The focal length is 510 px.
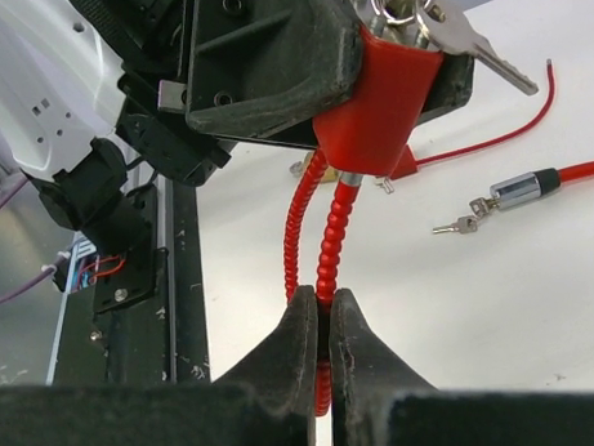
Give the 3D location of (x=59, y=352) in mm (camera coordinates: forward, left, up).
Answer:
(531, 244, -134)

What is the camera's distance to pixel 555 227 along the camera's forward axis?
17.13 inches

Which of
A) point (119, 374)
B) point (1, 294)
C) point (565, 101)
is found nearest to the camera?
point (119, 374)

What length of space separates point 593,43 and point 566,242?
0.322 metres

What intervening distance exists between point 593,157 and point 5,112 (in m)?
0.537

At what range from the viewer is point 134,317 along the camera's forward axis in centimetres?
53.1

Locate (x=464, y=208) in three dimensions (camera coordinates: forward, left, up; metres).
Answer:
(0.486, -0.164, 0.015)

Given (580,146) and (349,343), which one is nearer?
(349,343)

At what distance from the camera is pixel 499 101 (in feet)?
1.901

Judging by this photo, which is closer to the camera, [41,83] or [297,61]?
[297,61]

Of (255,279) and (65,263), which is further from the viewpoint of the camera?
(65,263)

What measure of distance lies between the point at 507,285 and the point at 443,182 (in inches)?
5.67

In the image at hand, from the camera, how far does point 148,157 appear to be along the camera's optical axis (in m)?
0.318

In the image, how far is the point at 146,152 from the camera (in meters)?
0.315

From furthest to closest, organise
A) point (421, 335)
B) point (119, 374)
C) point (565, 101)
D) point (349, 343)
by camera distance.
point (565, 101) → point (119, 374) → point (421, 335) → point (349, 343)

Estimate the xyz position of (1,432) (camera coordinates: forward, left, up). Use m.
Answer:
(0.033, 0.019, -0.014)

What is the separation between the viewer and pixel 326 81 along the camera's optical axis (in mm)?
95

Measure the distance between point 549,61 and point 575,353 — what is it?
39.5 centimetres

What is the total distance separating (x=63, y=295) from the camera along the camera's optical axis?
1.955 feet

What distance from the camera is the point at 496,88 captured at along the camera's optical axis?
596 mm

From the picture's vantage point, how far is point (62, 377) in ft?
1.658

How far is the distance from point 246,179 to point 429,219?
9.70 inches
